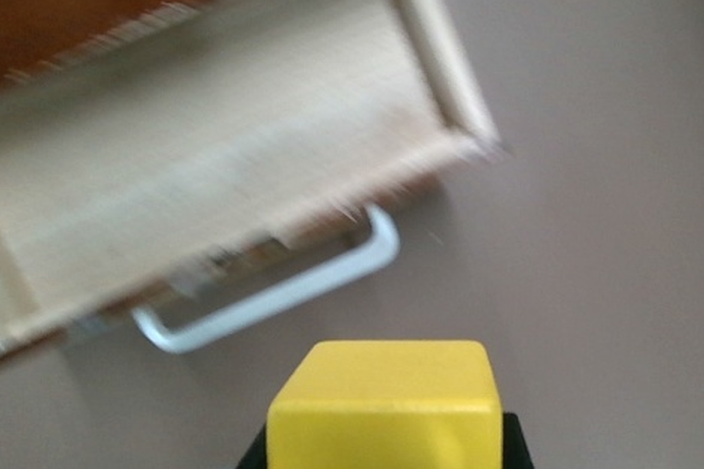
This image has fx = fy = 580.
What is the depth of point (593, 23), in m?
0.532
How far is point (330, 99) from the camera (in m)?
0.392
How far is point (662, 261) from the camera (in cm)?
54.6
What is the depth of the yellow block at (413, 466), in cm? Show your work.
Real size ~ 4.8 cm
Edges: (268, 466), (501, 466)
Size in pixels = 501 - 268 = 233 px
Distance from the camera = focal length * real size / size in pixels = 580 * 4.8 / 233 = 11.9 cm
